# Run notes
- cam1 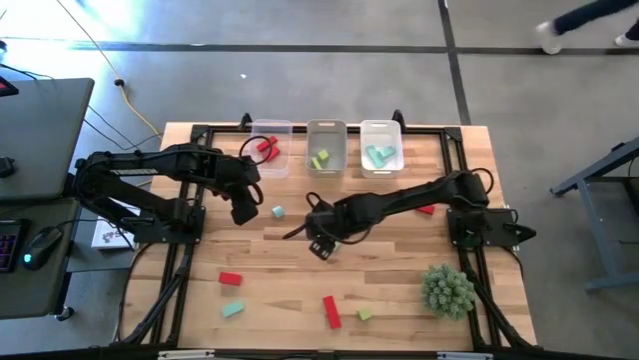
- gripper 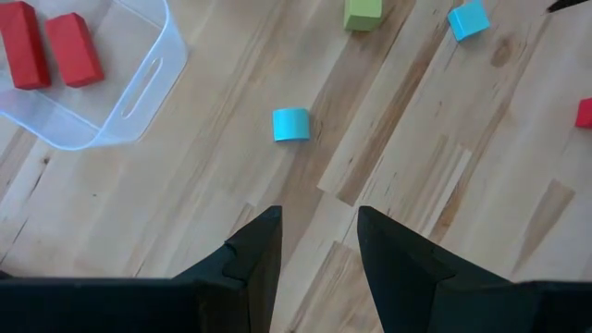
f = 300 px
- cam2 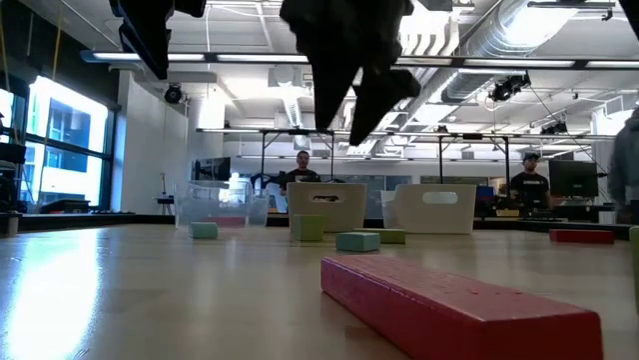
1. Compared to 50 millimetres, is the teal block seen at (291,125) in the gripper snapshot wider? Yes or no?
No
